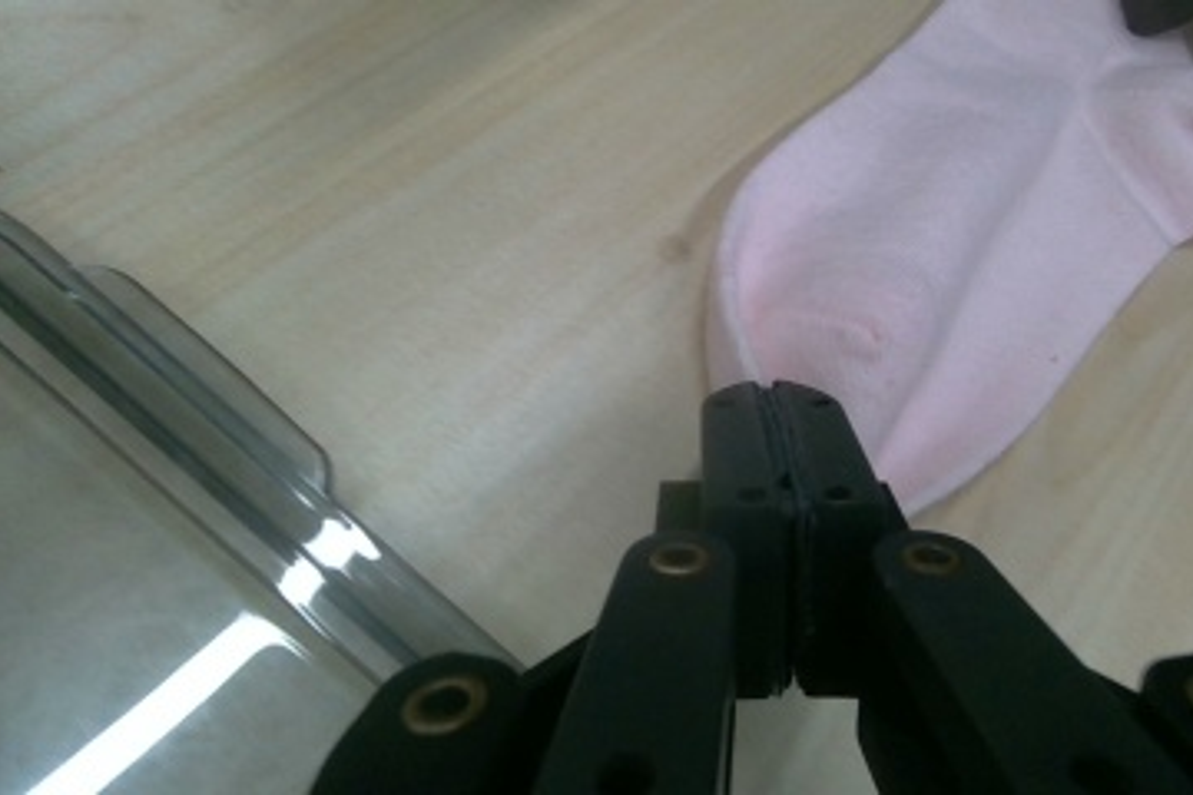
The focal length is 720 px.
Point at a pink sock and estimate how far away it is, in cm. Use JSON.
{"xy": [952, 223], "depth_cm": 13.8}
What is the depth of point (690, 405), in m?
0.118
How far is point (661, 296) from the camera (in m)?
0.124
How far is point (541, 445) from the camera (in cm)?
10.8
